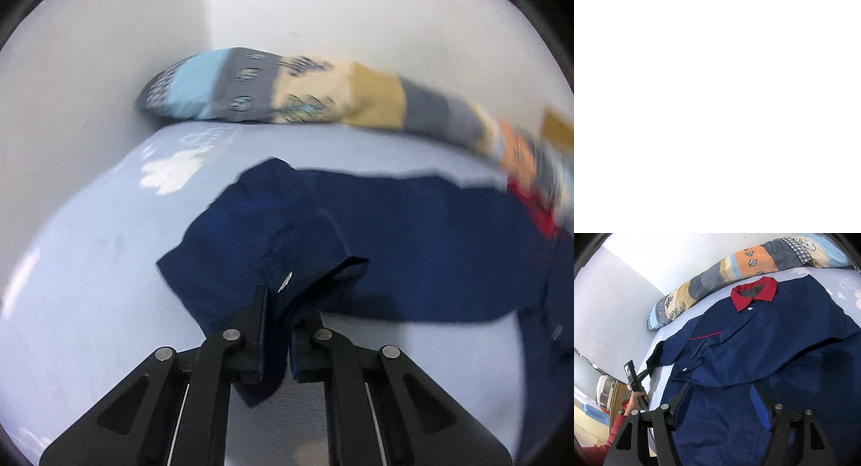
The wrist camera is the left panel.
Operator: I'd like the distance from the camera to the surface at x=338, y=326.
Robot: 12.9 cm.
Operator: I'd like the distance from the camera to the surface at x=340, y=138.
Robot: 36.6 cm.
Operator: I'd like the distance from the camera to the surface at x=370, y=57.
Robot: 60.1 cm.
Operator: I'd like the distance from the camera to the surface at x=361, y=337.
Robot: 12.2 cm.
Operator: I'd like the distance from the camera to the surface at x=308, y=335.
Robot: 8.2 cm.
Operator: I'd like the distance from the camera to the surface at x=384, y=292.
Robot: 13.9 cm.
